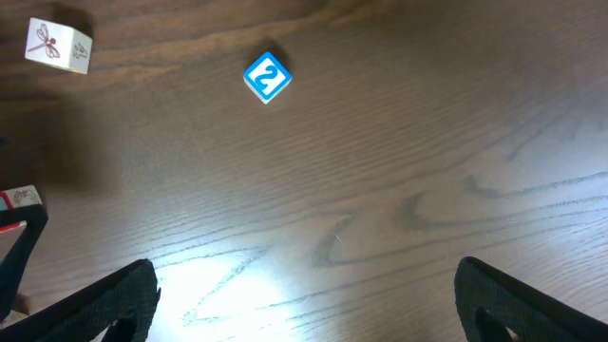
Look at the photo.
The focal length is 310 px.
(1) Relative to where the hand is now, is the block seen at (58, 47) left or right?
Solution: Left
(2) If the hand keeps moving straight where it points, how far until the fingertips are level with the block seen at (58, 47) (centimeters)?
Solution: 17.5 cm
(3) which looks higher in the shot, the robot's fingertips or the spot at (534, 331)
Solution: The robot's fingertips
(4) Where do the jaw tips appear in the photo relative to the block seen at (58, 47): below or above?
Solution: Below
